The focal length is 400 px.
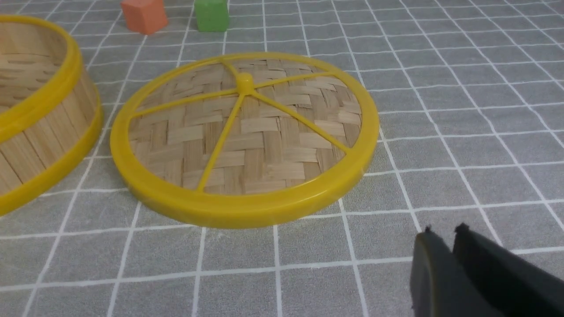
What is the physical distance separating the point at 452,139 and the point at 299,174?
0.462ft

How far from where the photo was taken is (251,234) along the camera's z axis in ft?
0.863

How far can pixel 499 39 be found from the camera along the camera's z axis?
456mm

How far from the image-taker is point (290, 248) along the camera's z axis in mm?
254

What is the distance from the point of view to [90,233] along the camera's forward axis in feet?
0.872

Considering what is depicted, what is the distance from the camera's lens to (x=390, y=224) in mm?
267

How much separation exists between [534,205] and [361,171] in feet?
0.392

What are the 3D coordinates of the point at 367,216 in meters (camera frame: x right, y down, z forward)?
(0.053, 0.035, 0.272)

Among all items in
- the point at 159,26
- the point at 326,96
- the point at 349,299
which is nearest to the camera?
the point at 349,299

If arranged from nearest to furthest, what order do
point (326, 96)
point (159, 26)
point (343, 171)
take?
1. point (343, 171)
2. point (326, 96)
3. point (159, 26)

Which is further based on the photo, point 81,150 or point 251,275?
point 81,150

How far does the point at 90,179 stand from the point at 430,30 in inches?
15.67

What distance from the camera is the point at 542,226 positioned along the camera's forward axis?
26.4 centimetres

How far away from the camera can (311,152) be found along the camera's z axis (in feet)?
0.947

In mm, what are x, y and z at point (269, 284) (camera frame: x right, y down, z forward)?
(-12, 70, 237)

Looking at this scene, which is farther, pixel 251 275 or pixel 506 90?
pixel 506 90

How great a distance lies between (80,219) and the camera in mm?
274

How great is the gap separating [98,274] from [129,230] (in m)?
0.034

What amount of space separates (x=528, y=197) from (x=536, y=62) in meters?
0.207

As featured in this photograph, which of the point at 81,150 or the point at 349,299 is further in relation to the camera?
the point at 81,150

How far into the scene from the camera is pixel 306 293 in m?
0.232

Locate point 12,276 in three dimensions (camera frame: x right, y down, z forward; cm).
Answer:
(-16.9, 6.7, 24.3)

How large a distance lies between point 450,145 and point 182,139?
21.2 centimetres
